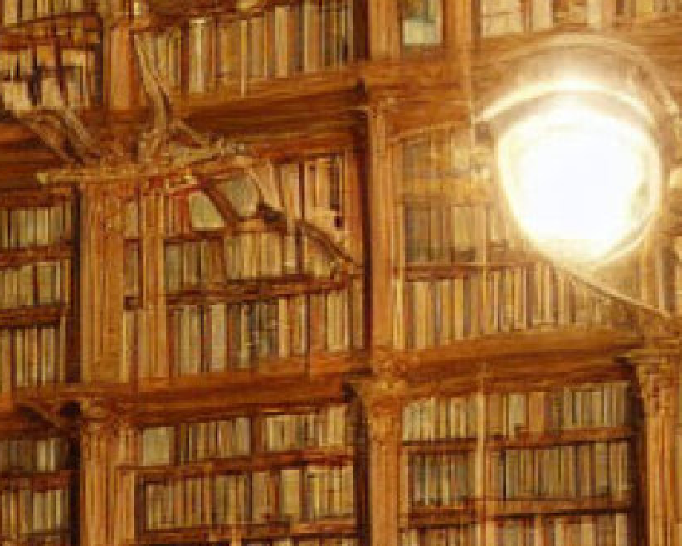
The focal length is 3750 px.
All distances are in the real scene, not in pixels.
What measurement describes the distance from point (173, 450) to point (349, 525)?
75cm

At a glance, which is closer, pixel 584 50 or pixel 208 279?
pixel 584 50

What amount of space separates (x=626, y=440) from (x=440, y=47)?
1574 mm

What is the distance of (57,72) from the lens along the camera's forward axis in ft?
45.8

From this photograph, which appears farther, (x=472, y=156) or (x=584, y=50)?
(x=472, y=156)

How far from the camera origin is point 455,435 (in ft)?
43.5

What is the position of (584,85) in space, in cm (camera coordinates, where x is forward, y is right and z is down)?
(914, 59, -45)

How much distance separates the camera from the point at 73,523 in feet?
44.6

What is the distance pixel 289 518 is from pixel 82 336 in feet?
3.43

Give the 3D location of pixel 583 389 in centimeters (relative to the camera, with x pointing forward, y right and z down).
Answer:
(1318, 85, 41)

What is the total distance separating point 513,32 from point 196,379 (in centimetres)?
167

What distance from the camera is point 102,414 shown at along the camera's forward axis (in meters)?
13.5

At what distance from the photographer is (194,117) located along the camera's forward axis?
13.7 metres

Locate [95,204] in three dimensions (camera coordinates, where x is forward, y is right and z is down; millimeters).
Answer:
(13790, -902, -251)

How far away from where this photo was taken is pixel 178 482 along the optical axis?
535 inches

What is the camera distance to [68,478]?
1366 cm

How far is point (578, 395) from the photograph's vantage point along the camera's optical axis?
13187mm

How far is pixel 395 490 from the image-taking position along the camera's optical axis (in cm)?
1324

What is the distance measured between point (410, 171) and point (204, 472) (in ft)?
4.29

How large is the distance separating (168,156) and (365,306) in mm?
973
